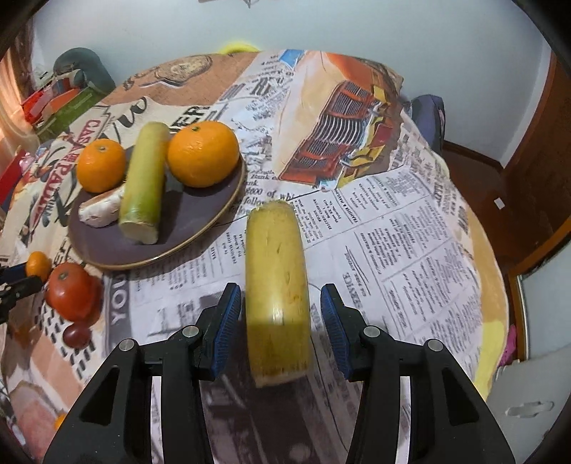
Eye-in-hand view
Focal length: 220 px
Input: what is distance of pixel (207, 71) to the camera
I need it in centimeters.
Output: Looks like 34.8 cm.
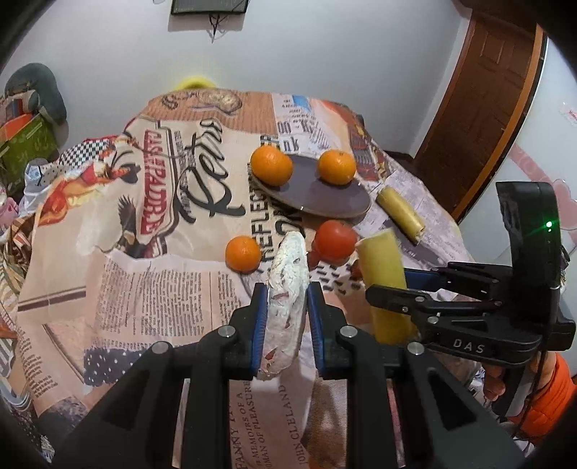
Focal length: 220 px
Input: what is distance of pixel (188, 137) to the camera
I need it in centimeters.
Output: Looks like 36.5 cm.
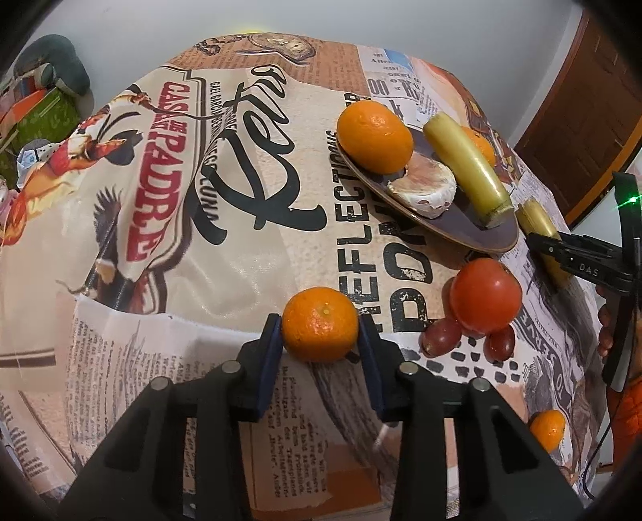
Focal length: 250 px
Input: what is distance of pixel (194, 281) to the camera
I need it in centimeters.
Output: Looks like 12.3 cm.
